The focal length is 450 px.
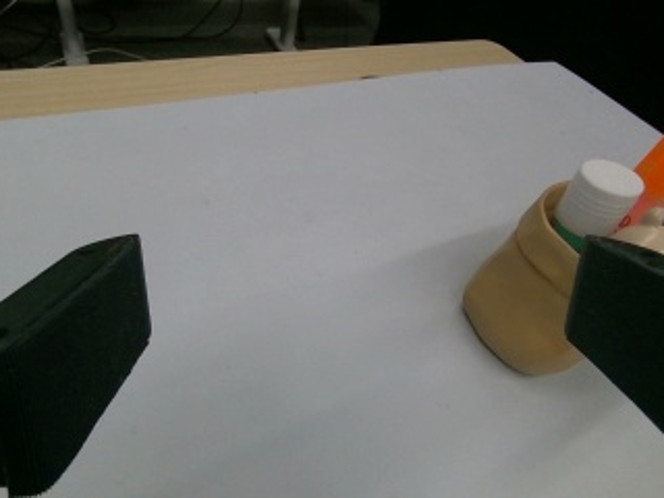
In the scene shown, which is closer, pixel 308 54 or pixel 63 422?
pixel 63 422

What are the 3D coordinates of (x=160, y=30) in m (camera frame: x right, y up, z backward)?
(-0.628, 0.804, -1.627)

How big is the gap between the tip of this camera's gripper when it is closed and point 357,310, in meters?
0.14

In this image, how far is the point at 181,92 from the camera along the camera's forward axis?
37.9 cm

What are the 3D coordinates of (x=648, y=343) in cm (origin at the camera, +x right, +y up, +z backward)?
(5.5, -1.6, -7.8)

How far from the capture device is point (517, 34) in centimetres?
103.9

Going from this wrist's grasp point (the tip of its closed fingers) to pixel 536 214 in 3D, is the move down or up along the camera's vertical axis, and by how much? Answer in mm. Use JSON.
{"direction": "up", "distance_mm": 22}

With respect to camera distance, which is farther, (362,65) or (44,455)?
(362,65)

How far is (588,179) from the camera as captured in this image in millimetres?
186

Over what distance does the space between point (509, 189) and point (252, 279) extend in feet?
0.72

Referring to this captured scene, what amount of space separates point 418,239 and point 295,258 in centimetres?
8.4

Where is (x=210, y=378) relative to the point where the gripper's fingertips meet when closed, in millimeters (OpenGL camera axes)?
(-64, -52, -90)

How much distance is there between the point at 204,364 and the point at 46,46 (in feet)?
5.32

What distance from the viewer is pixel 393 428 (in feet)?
0.67

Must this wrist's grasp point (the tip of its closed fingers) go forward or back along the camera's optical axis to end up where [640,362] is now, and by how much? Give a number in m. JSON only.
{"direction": "back", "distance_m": 0.033}

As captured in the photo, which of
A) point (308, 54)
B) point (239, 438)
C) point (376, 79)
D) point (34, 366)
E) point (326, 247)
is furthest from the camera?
point (308, 54)

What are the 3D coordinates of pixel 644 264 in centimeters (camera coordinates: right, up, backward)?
(5.5, -0.3, -7.9)

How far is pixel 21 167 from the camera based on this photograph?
26.1cm

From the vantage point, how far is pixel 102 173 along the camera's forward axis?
0.27m

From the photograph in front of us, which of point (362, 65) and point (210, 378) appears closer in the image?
point (210, 378)

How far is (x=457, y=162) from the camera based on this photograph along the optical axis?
1.176 feet

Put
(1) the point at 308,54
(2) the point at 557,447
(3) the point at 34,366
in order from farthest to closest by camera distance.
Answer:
1. (1) the point at 308,54
2. (2) the point at 557,447
3. (3) the point at 34,366

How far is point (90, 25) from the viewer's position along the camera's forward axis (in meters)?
1.55

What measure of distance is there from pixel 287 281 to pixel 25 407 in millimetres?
190

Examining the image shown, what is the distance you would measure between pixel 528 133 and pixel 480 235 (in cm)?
16.3

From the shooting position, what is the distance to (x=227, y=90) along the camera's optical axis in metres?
0.39

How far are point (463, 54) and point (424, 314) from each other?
1.362 ft
